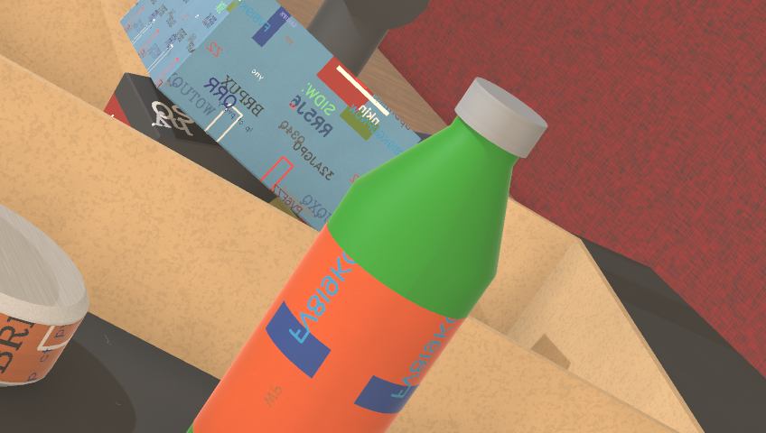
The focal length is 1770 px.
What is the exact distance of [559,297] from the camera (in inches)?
39.24

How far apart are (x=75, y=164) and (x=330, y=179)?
0.112m

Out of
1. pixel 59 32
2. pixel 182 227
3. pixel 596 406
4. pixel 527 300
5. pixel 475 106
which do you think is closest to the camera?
pixel 475 106

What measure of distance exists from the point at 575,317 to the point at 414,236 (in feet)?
1.268

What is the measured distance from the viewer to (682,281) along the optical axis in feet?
13.355

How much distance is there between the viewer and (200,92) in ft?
2.384

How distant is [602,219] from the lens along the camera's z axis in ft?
14.286

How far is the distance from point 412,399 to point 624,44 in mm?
3851

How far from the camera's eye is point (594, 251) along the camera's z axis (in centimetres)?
141.8

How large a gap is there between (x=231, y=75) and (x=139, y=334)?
4.43 inches

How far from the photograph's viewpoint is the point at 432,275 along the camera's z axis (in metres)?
0.597

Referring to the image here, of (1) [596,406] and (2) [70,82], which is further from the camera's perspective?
(2) [70,82]

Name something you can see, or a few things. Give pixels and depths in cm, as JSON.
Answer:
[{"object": "box", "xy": [268, 96], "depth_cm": 73.3}]

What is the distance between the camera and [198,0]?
0.789 m

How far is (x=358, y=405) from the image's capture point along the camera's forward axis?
612 millimetres

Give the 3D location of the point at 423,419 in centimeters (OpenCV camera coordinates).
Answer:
(1.7, 8.7, 75.6)

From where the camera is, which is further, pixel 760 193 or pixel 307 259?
pixel 760 193

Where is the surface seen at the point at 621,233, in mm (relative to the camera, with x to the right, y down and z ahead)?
(575, 40, 4285)
